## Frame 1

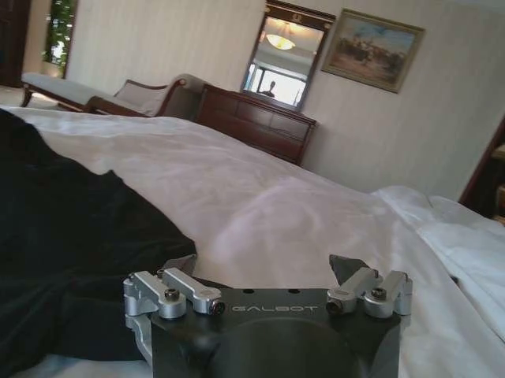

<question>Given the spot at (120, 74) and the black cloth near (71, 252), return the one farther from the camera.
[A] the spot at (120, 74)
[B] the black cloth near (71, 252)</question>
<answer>[A]</answer>
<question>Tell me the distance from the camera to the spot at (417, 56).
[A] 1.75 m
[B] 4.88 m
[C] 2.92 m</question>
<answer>[C]</answer>
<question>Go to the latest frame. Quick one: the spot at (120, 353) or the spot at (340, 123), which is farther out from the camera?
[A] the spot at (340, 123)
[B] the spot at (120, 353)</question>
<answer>[A]</answer>
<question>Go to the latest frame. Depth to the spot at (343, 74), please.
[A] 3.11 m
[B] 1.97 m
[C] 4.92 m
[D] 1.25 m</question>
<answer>[A]</answer>
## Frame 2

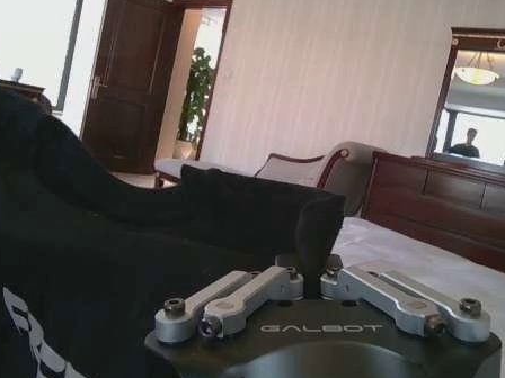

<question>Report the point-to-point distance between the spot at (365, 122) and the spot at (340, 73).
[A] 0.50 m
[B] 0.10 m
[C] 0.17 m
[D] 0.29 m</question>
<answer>[A]</answer>
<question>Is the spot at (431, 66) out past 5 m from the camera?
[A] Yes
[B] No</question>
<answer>[B]</answer>
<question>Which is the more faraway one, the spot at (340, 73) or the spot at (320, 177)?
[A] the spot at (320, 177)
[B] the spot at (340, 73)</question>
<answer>[B]</answer>
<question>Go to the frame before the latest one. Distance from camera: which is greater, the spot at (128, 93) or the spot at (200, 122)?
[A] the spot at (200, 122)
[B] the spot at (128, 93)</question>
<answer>[B]</answer>
